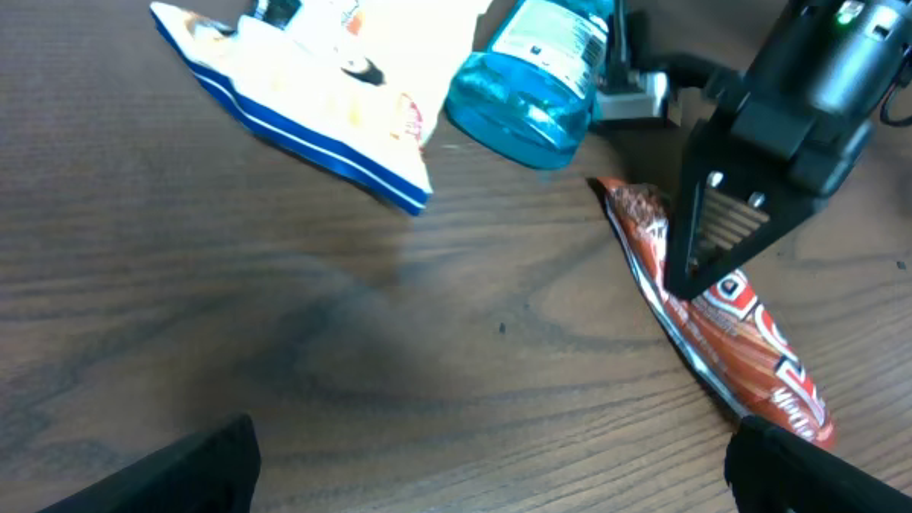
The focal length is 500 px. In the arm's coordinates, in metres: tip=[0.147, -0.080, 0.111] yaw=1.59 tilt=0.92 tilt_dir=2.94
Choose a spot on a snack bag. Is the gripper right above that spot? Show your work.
Snack bag: pixel (733, 344)
Going straight down, the gripper lands at: (402, 472)
Offset right in the picture: about 0.156 m
Offset up in the picture: about 0.061 m
Picture right, in the arm's axes = (cos(yaw), sin(yaw)) = (cos(1.59), sin(1.59)) = (-0.019, 1.000)
Picture up, in the arm's axes = (-sin(yaw), cos(yaw)) = (-1.000, -0.019)
Move = offset right * picture right + offset up * picture up = 0.156 * (-0.019, 1.000) + 0.061 * (-1.000, -0.019) = (-0.064, 0.155) m
New position = tip + move = (0.147, -0.080) + (-0.064, 0.155) = (0.083, 0.075) m
Distance to move = sqrt((-0.064)^2 + 0.155^2) = 0.168 m
Lined up (within 0.02 m)? 0.168 >= 0.02, so no
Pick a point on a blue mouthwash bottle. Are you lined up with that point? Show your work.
Blue mouthwash bottle: pixel (522, 87)
Going straight down, the gripper lands at: (402, 472)
Offset right in the picture: about 0.043 m
Offset up in the picture: about 0.186 m
Picture right, in the arm's axes = (cos(yaw), sin(yaw)) = (cos(1.59), sin(1.59)) = (-0.019, 1.000)
Picture up, in the arm's axes = (-sin(yaw), cos(yaw)) = (-1.000, -0.019)
Move = offset right * picture right + offset up * picture up = 0.043 * (-0.019, 1.000) + 0.186 * (-1.000, -0.019) = (-0.187, 0.039) m
New position = tip + move = (0.147, -0.080) + (-0.187, 0.039) = (-0.040, -0.041) m
Distance to move = sqrt((-0.187)^2 + 0.039^2) = 0.191 m
Lined up (within 0.02 m)? 0.191 >= 0.02, so no
